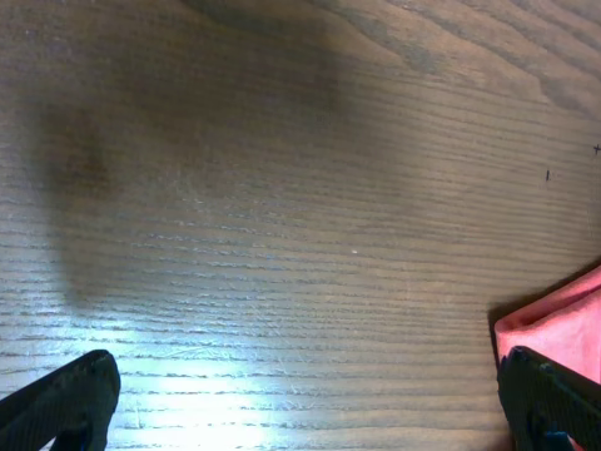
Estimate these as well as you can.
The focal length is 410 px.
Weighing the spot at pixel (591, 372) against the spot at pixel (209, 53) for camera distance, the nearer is the spot at pixel (209, 53).
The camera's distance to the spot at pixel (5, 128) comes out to 0.135 metres.
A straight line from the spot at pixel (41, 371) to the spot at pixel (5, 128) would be 0.085 metres long.
